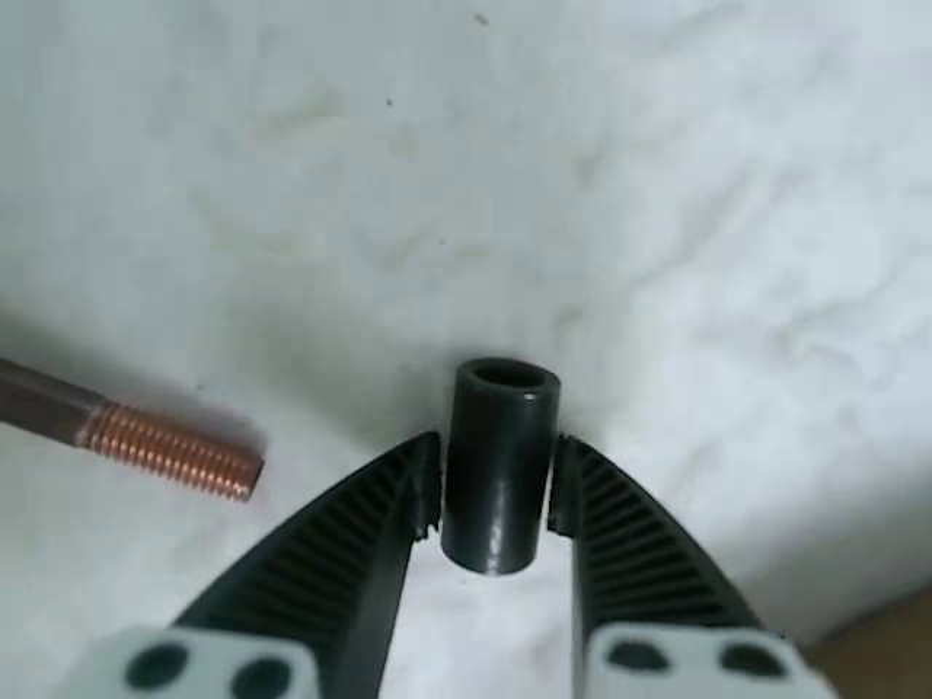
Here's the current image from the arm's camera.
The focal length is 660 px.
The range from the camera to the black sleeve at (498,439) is 107 mm.
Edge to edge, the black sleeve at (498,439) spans 18 mm.
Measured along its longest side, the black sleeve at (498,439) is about 38 mm.
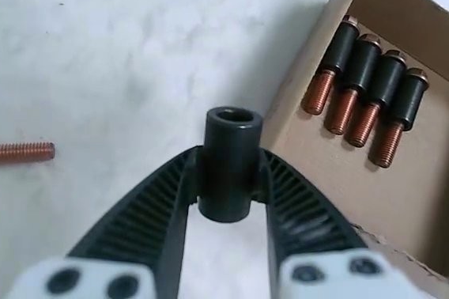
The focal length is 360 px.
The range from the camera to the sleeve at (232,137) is 119 mm.
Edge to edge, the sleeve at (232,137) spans 22 mm.
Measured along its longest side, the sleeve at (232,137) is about 42 mm.
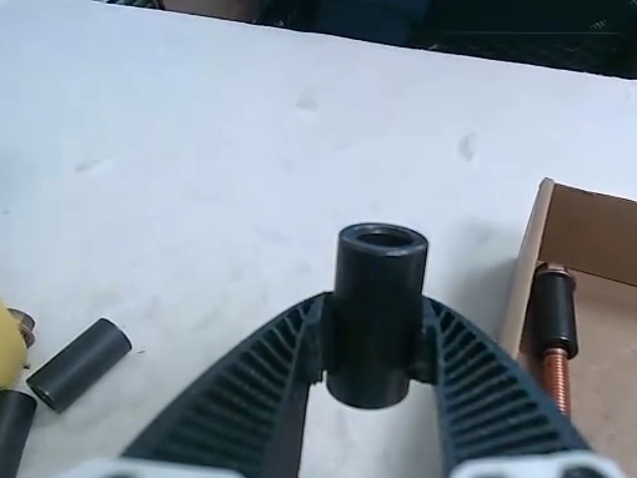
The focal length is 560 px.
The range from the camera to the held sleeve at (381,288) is 120 mm.
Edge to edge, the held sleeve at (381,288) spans 22 mm.
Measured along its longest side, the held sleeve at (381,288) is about 42 mm.
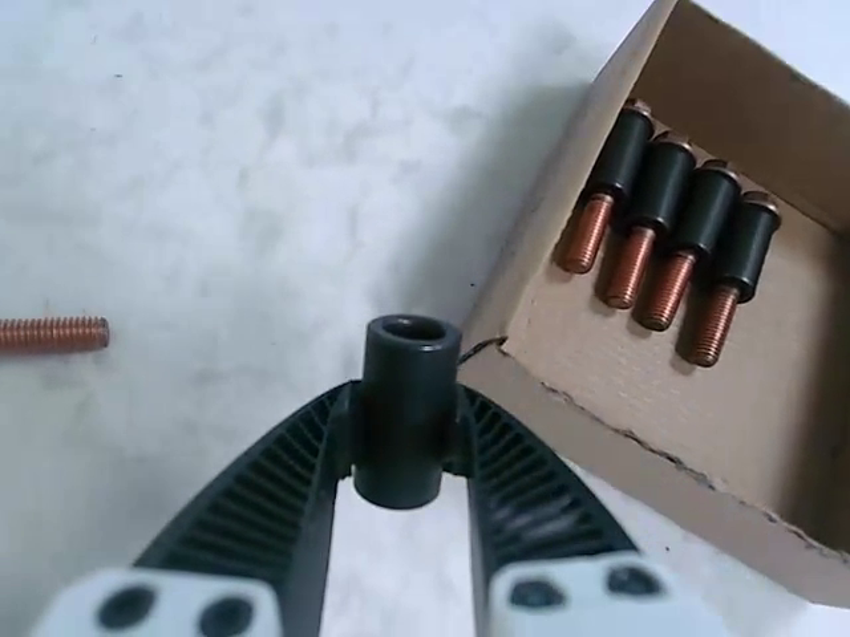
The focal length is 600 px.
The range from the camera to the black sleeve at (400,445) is 123 mm.
